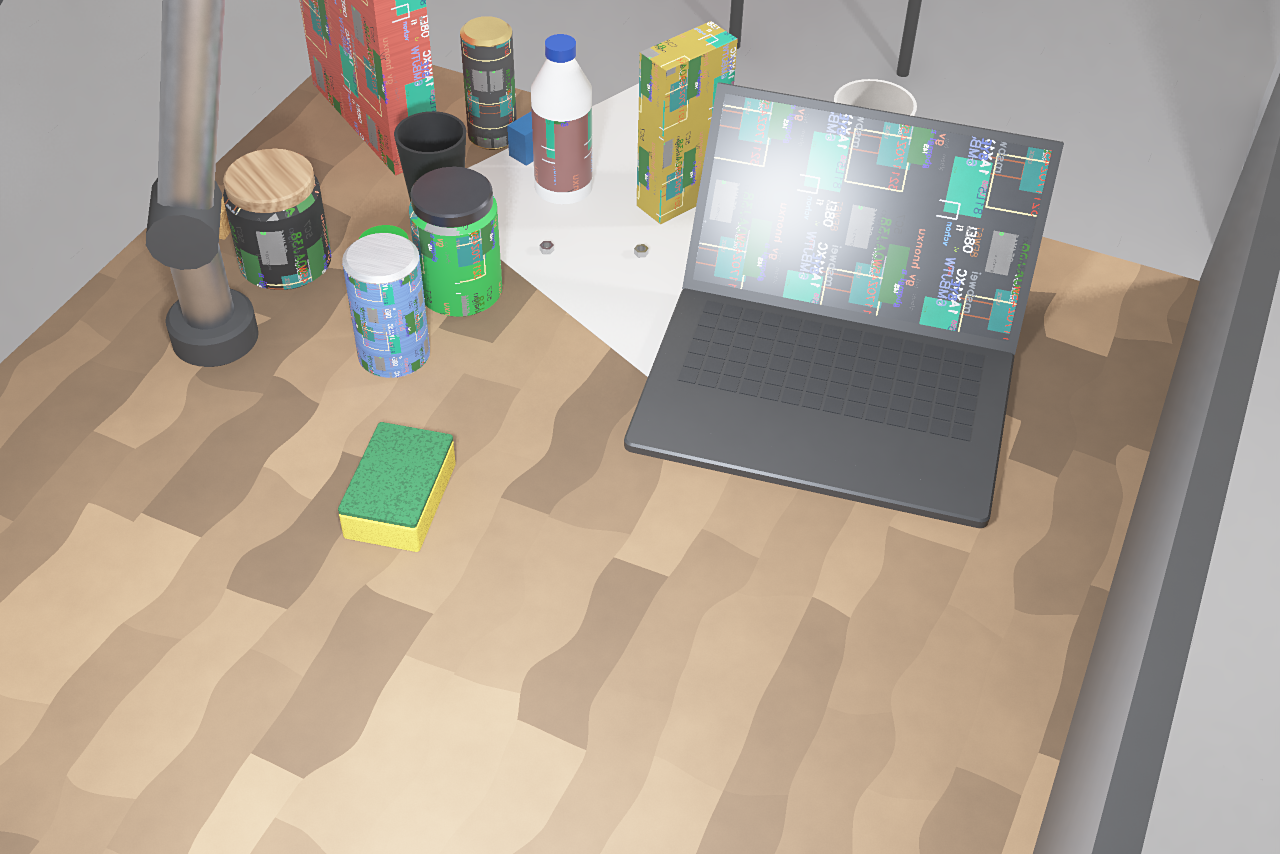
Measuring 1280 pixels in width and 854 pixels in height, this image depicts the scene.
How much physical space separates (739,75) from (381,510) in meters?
2.269

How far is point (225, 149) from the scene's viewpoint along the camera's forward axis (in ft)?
10.002

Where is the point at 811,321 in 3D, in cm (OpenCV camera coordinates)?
(16.1, -9.9, 140.1)

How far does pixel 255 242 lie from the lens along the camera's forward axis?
138.8cm

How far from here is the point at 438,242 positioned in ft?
4.407

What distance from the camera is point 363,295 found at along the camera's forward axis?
4.208 ft

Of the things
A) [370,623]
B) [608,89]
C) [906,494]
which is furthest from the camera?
[608,89]

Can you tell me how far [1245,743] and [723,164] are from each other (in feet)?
4.223

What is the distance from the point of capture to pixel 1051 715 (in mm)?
1126

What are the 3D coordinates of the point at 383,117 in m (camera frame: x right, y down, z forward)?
(-0.261, -0.315, 1.520)

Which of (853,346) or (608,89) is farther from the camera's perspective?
(608,89)

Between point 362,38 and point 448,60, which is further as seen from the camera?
point 448,60

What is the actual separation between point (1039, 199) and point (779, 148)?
0.240 metres

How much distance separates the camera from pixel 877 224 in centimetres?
137.9

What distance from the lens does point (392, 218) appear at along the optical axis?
59.61 inches

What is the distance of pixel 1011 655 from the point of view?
116.3cm

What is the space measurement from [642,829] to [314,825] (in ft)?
0.759
